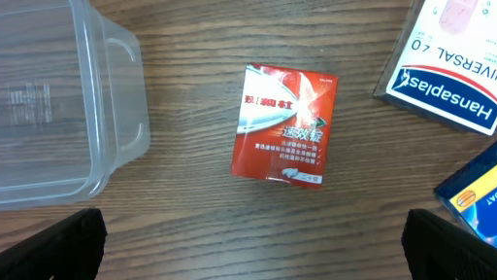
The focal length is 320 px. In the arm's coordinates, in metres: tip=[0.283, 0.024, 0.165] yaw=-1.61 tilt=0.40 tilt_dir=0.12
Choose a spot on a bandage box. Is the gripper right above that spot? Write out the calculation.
Bandage box: at (480, 12)
Going straight down, the gripper lands at: (263, 150)
Error right in the picture ≈ 0.151 m
Error up in the picture ≈ 0.100 m
Picture right, in the arm's axes = (cos(yaw), sin(yaw)) = (cos(-1.61), sin(-1.61)) = (-0.039, -0.999)
Picture up, in the arm's axes = (-sin(yaw), cos(yaw)) = (0.999, -0.039)
Move = error right × picture right + error up × picture up = 0.151 × (-0.039, -0.999) + 0.100 × (0.999, -0.039) = (0.094, -0.155) m
New position = tip + move = (0.283, 0.024) + (0.094, -0.155) = (0.377, -0.131) m
Distance to move = √(0.094² + (-0.155)²) = 0.181 m
Lined up (within 0.02 m)? 0.181 ≥ 0.02, so no
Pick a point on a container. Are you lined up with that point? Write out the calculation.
Container: at (46, 117)
Going straight down, the gripper lands at: (263, 150)
Error right in the picture ≈ -0.202 m
Error up in the picture ≈ 0.022 m
Picture right, in the arm's axes = (cos(yaw), sin(yaw)) = (cos(-1.61), sin(-1.61)) = (-0.039, -0.999)
Picture up, in the arm's axes = (-sin(yaw), cos(yaw)) = (0.999, -0.039)
Move = error right × picture right + error up × picture up = -0.202 × (-0.039, -0.999) + 0.022 × (0.999, -0.039) = (0.030, 0.201) m
New position = tip + move = (0.283, 0.024) + (0.030, 0.201) = (0.313, 0.225) m
Distance to move = √(0.030² + 0.201²) = 0.203 m
Lined up (within 0.02 m)? 0.203 ≥ 0.02, so no
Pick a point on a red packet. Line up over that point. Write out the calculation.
Red packet: at (287, 96)
Going straight down, the gripper lands at: (263, 150)
Error right in the picture ≈ 0.018 m
Error up in the picture ≈ 0.041 m
Picture right, in the arm's axes = (cos(yaw), sin(yaw)) = (cos(-1.61), sin(-1.61)) = (-0.039, -0.999)
Picture up, in the arm's axes = (-sin(yaw), cos(yaw)) = (0.999, -0.039)
Move = error right × picture right + error up × picture up = 0.018 × (-0.039, -0.999) + 0.041 × (0.999, -0.039) = (0.040, -0.020) m
New position = tip + move = (0.283, 0.024) + (0.040, -0.020) = (0.323, 0.004) m
Distance to move = √(0.040² + (-0.020)²) = 0.045 m
Lined up to begin with (within 0.02 m)? 0.045 ≥ 0.02, so no
